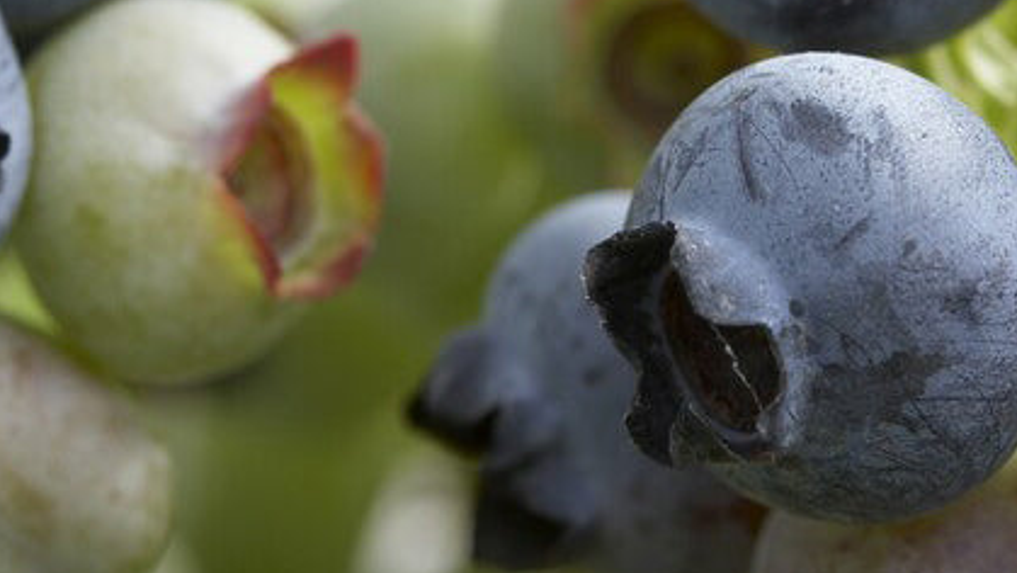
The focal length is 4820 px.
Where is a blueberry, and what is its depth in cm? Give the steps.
Pixel: (833, 290)
Edge pixels: (712, 88), (947, 498)
Size in pixels = sqrt((947 - 712)^2 + (498 - 88)^2) = 473 px
True size: about 1.5 cm
Distance = focal length * true size / size in pixels = 4820 * 1.5 / 473 = 15.3 cm
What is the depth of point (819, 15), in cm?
15.8
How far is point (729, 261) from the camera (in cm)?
14.6
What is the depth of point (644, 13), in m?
0.177
